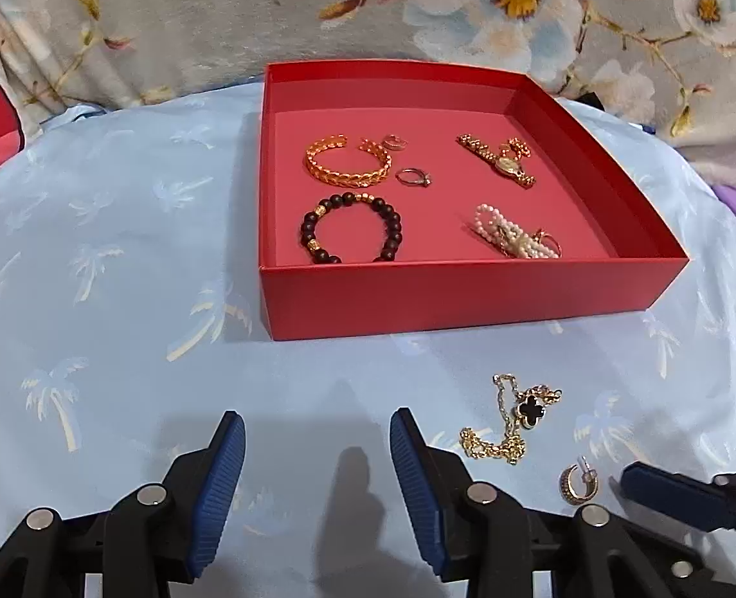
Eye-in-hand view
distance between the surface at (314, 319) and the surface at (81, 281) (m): 0.149
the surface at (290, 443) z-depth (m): 0.142
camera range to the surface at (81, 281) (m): 0.189
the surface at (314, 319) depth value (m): 0.166
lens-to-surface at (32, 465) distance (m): 0.111
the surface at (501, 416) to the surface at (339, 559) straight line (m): 0.089
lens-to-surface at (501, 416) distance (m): 0.160
